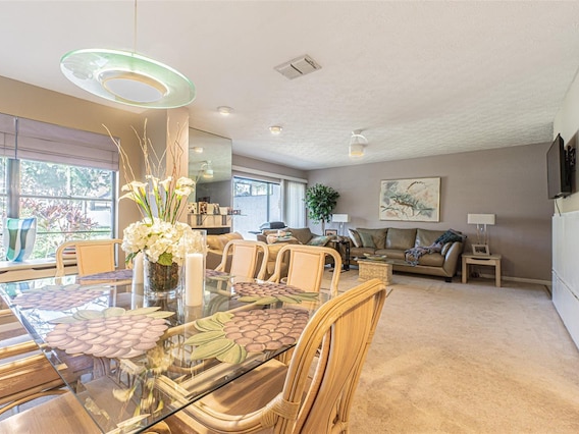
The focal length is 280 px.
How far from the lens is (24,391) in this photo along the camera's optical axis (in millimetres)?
1132

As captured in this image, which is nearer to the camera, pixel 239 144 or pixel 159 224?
pixel 159 224

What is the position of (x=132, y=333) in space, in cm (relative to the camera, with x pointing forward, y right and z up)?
(104, -58, -43)

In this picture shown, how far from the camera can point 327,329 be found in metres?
0.62

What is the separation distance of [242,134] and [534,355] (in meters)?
4.43

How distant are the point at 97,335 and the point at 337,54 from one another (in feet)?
8.07

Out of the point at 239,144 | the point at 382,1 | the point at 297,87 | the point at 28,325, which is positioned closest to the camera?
the point at 28,325

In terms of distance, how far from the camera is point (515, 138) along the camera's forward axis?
4.81 metres

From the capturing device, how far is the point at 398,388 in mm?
1884

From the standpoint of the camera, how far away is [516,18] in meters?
1.94

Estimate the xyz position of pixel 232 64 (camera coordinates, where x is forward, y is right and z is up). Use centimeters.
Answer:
(252, -50, 135)

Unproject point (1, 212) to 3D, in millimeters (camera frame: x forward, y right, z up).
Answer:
(2931, -2998, 49)

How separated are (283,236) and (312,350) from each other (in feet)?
16.4

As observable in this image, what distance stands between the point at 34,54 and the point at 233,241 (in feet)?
7.47

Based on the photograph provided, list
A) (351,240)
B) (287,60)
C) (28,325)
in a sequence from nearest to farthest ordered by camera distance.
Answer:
(28,325) < (287,60) < (351,240)

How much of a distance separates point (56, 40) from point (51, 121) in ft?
4.12

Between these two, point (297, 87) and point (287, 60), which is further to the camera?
point (297, 87)

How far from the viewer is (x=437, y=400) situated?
1.77 metres

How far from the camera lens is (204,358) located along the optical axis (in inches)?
35.3

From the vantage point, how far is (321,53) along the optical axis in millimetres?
2329

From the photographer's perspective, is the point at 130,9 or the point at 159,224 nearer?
the point at 159,224

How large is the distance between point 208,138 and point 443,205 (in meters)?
4.93

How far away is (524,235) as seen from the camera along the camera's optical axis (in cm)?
526
